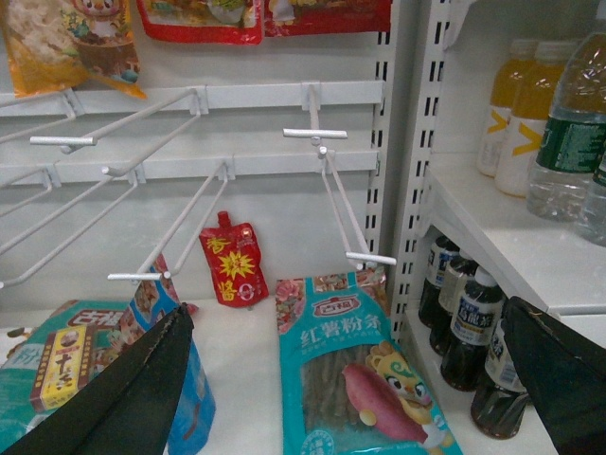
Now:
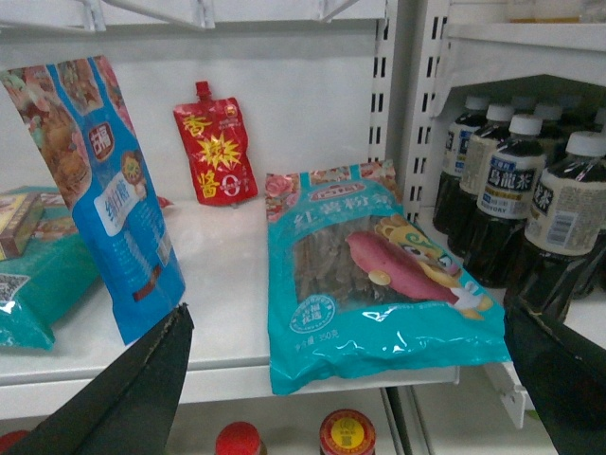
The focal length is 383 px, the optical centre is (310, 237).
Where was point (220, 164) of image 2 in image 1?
[237, 275]
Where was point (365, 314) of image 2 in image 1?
[356, 452]
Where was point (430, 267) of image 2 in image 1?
[407, 403]
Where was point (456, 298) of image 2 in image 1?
[426, 435]
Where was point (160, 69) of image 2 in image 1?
[188, 204]
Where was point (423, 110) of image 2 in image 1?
[410, 227]
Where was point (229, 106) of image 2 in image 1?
[245, 229]
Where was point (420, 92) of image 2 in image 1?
[407, 213]
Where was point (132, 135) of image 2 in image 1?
[177, 304]
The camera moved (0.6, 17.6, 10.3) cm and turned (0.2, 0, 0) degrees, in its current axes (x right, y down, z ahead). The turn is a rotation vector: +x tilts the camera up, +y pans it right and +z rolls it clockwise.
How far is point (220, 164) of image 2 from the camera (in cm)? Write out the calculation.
Same point in image 1: (237, 275)
Lens distortion: small
Corrected for the turn = (237, 275) rotated by (-0.2, 0, 0) degrees = (237, 276)
Disparity in y = 276 − 164 = 112 px
Pixels from centre = 276 − 237 = 39 px
Depth = (focal length × move down − pixels from centre × move ahead) ÷ disparity = (383 × 17.6 − 39 × 10.3) ÷ 112 = (6740.8 − 401.7) ÷ 112 = 6339.1 ÷ 112 = 56.6 cm
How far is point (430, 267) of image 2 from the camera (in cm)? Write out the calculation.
Same point in image 1: (407, 403)
Lens distortion: small
Corrected for the turn = (407, 403) rotated by (-0.2, 0, 0) degrees = (407, 405)
Disparity in y = 405 − 267 = 138 px
Pixels from centre = 405 − 237 = 168 px
Depth = (focal length × move down − pixels from centre × move ahead) ÷ disparity = (383 × 17.6 − 168 × 10.3) ÷ 138 = (6740.8 − 1730.4) ÷ 138 = 5010.4 ÷ 138 = 36.3 cm
